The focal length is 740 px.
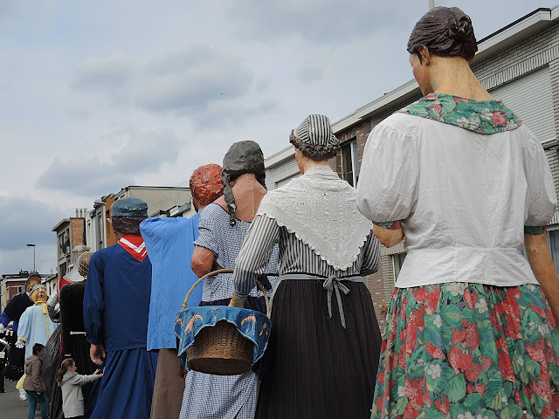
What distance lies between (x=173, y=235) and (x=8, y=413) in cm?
840

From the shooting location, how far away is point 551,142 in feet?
58.6

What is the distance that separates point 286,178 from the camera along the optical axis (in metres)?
33.1

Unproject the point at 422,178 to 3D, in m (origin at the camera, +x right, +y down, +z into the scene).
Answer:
(0.50, -0.11, 2.60)

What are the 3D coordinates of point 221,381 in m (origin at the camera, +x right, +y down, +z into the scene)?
(-0.34, 1.02, 4.39)

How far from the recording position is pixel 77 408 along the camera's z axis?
7.73 m

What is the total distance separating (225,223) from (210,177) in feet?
3.20

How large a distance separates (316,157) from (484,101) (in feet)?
4.44

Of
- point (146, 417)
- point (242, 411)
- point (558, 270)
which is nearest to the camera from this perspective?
point (242, 411)

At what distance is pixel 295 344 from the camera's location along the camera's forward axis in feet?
11.8

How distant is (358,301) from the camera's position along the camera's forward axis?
12.5ft

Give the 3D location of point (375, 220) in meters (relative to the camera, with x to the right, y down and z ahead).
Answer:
(0.34, 0.04, 2.66)

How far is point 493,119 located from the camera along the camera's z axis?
2.70 m

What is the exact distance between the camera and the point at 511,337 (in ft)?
8.19

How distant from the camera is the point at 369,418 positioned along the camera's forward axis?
3.60 metres

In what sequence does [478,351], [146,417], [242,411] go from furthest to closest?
[146,417], [242,411], [478,351]

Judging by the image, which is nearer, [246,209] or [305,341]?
[305,341]

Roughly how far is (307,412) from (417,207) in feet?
4.45

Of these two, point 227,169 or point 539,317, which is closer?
point 539,317

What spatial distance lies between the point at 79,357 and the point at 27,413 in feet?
16.6

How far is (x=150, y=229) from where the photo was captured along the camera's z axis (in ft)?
19.0

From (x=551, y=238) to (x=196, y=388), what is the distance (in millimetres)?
15611

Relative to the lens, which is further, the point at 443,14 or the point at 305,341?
the point at 305,341
